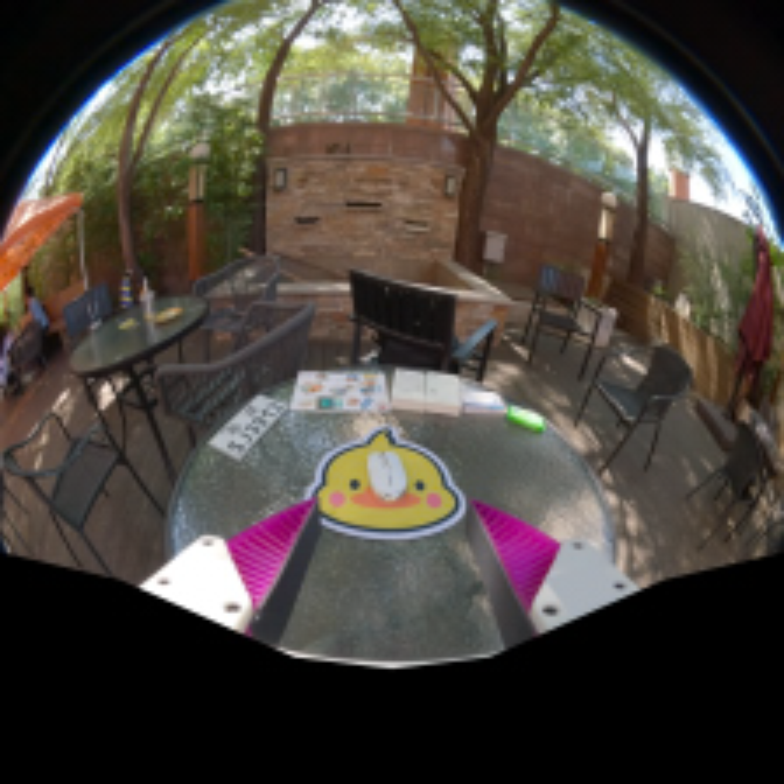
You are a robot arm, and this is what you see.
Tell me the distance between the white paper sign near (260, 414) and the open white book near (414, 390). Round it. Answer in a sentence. The open white book near (414, 390) lies at a distance from the white paper sign near (260, 414) of about 33 cm.
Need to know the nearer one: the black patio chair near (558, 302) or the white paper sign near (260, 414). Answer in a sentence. The nearer to the camera, of the black patio chair near (558, 302) and the white paper sign near (260, 414), is the white paper sign.
